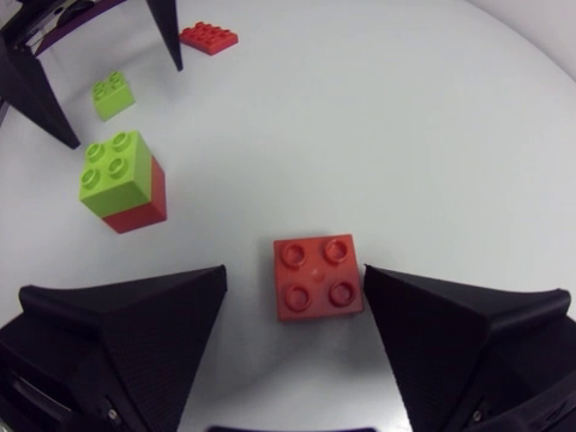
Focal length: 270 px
Edge to edge, the loose red brick spans 32 mm.
